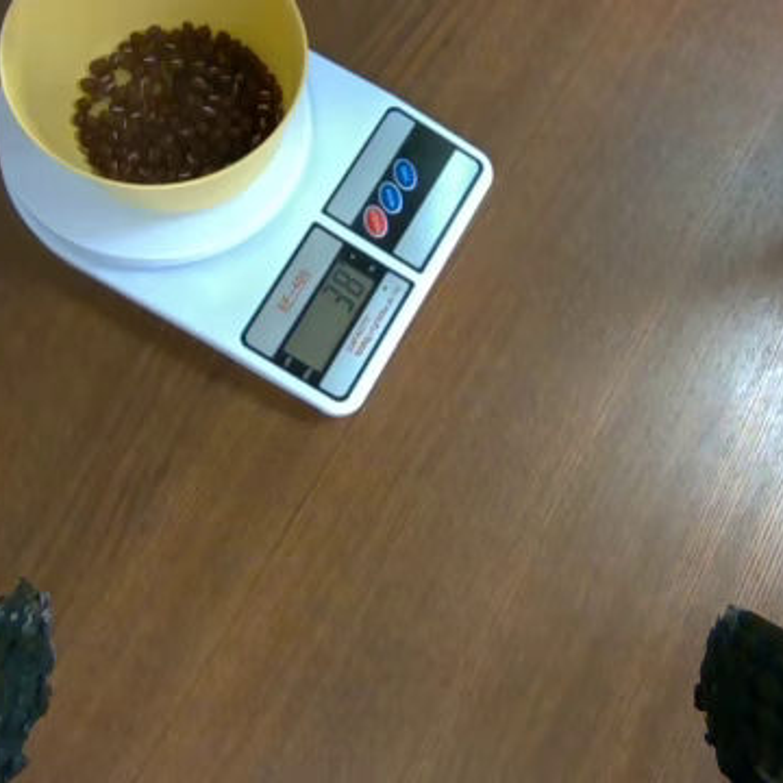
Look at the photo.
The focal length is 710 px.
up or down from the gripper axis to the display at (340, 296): Down
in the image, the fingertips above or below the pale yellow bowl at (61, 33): Below
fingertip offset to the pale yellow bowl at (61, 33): Left: 5.5 in, then up: 3.1 in, then forward: 10.4 in
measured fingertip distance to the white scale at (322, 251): 10.2 in
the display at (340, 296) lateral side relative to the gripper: Left
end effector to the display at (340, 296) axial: 9.6 in
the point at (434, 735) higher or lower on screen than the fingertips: Lower
